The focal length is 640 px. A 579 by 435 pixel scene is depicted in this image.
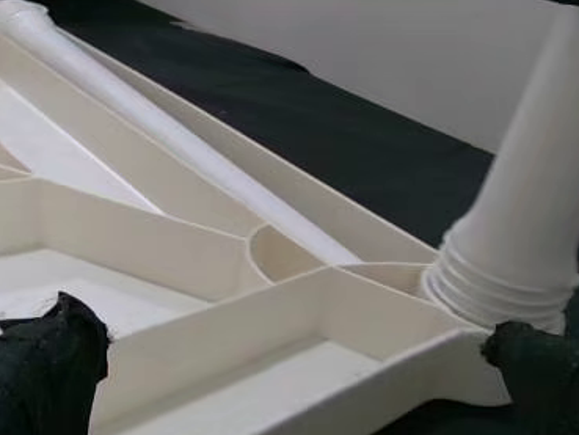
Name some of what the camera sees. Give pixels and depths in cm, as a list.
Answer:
- corner socket [469, 302]: 26.2 cm

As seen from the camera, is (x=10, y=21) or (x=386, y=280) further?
(x=10, y=21)

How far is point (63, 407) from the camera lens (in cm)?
8.3

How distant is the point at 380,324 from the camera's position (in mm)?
267

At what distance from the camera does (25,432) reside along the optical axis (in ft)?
0.226

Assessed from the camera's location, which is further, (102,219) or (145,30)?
(145,30)

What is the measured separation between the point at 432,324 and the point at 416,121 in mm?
433

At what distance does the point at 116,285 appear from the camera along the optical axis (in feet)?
0.898

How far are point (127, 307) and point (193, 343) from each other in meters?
0.052

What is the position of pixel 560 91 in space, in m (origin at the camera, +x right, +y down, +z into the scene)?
(0.097, -0.044, 0.237)

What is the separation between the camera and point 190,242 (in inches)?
10.61

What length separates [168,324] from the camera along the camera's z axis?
207 millimetres

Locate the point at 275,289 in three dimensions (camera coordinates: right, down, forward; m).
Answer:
(-0.005, 0.026, 0.233)

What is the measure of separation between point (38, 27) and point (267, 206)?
0.253 m

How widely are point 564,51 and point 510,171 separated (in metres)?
0.046

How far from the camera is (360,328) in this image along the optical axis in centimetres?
26.8

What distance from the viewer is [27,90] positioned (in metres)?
0.423

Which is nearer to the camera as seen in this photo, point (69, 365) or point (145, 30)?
point (69, 365)
